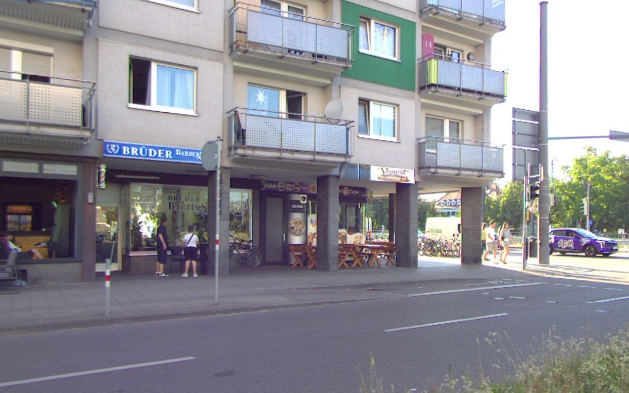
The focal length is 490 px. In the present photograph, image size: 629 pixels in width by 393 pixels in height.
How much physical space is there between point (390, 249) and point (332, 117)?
6.46m

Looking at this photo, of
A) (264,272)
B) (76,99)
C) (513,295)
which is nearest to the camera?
(513,295)

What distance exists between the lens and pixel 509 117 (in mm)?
22503

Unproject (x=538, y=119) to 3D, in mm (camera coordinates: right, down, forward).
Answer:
(10272, -3370, 22371)

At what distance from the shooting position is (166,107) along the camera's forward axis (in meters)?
13.5

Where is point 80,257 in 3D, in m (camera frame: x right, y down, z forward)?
(-5.90, 1.49, 12.34)

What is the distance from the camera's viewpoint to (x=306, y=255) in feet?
60.5

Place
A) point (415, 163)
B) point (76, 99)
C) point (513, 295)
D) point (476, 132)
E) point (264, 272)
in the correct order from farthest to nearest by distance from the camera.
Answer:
point (476, 132), point (415, 163), point (264, 272), point (76, 99), point (513, 295)

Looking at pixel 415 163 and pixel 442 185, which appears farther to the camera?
pixel 442 185

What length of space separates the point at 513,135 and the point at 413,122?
6840 mm

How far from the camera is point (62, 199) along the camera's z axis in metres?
15.4

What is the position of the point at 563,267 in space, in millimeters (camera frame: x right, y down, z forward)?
(9577, 2613, 18451)

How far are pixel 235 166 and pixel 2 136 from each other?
6.10 metres

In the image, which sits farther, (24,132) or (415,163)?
(415,163)

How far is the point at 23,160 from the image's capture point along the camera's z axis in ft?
39.2

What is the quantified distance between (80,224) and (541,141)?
19.3m

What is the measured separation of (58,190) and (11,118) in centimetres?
396

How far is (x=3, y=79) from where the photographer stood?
1083cm

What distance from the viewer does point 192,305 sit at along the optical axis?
30.0 feet

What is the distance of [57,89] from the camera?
1124 centimetres

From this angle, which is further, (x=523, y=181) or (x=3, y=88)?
(x=523, y=181)

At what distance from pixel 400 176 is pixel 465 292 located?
6948 millimetres

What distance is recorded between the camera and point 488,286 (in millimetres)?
12462
